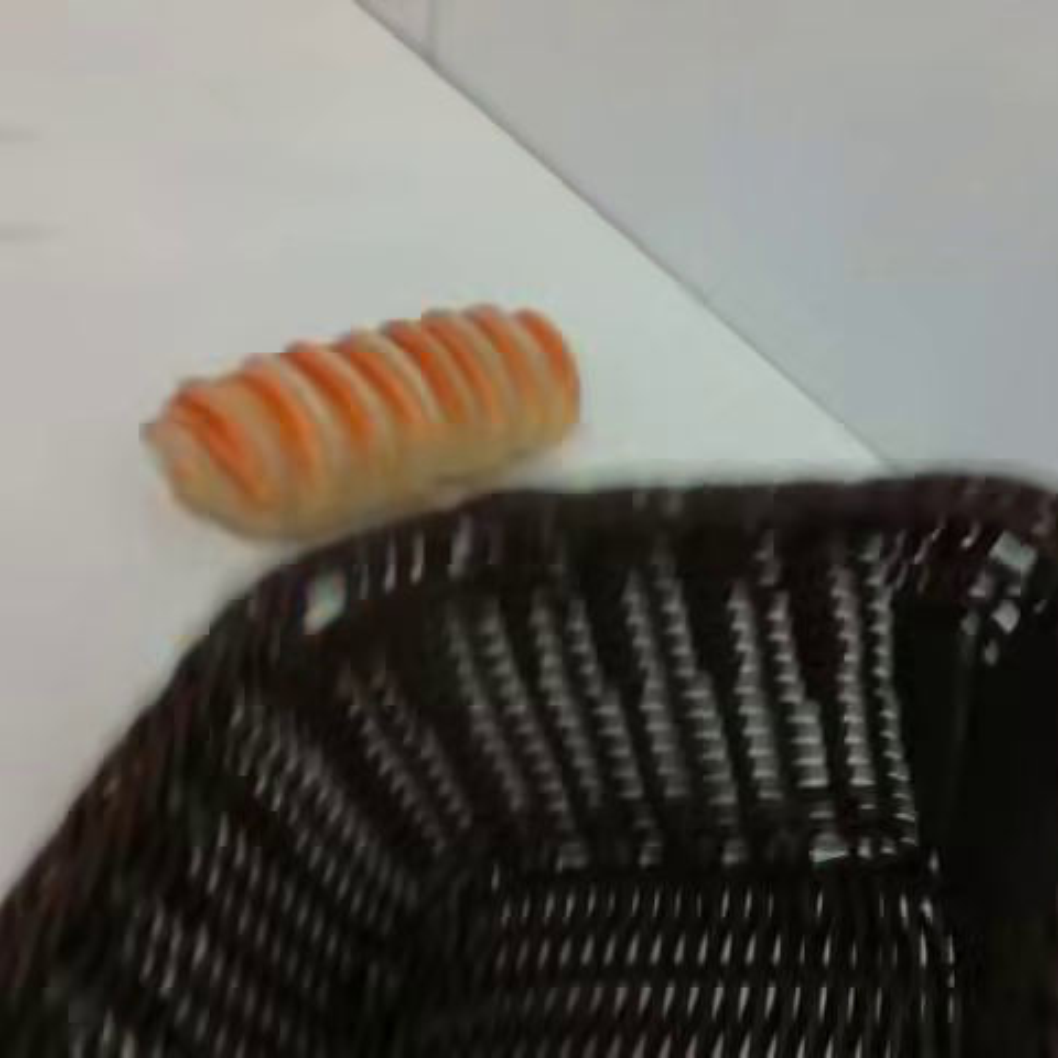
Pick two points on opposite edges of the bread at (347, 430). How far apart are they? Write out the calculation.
Actual size ≈ 14.1 cm
Opposite edges: (168, 482), (577, 365)
Size in pixels = √((577 - 168)² + (482 - 365)²) = 425 px
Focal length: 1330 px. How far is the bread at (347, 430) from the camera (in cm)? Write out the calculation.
Depth = focal length · actual size / size in pixels = 1330 · 14.1 / 425 = 44.1 cm
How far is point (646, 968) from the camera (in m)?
0.36
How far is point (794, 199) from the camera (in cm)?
49.2
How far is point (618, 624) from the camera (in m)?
0.35
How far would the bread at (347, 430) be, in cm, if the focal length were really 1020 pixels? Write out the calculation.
Depth = focal length · actual size / size in pixels = 1020 · 14.1 / 425 = 33.8 cm
